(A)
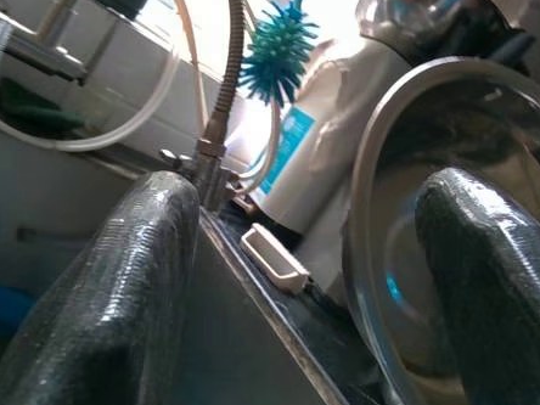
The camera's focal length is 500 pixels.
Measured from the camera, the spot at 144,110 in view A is 518 mm away.
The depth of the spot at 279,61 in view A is 405 mm.
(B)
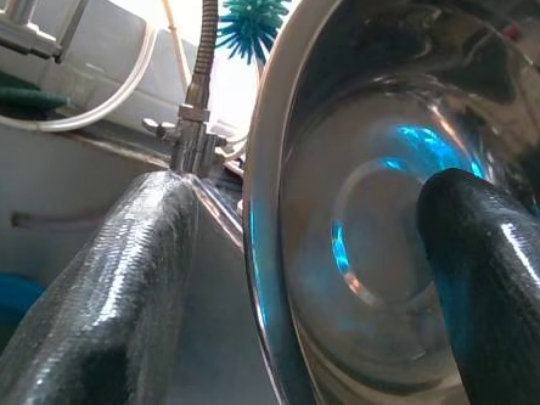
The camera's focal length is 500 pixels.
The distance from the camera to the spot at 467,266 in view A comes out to 79 mm.
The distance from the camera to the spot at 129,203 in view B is 78 mm.
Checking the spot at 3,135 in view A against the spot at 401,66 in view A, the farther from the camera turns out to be the spot at 401,66 in view A.
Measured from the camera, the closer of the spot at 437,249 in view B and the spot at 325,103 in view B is the spot at 437,249 in view B.
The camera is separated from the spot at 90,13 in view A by 449 mm.
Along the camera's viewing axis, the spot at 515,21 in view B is 136 mm out.
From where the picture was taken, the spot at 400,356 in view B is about 125 mm away.
